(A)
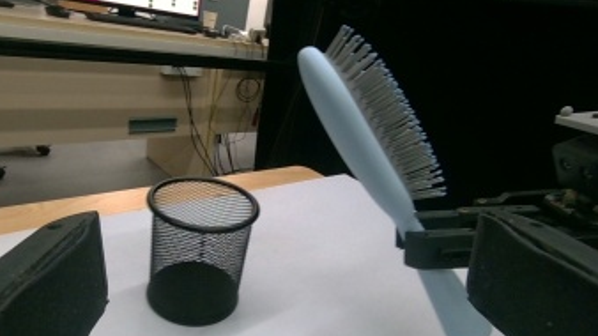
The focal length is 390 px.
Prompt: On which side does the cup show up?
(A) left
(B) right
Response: (A) left

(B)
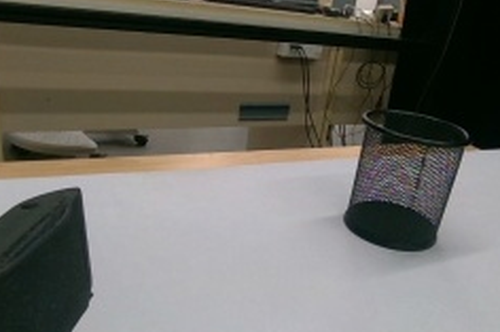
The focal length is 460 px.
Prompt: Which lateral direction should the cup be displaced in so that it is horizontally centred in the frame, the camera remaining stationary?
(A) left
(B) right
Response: (A) left

